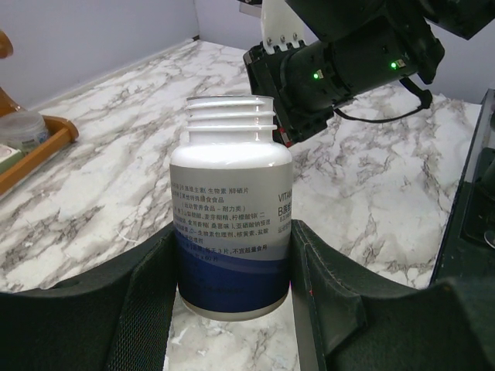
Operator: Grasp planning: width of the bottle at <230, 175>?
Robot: 4.5 cm
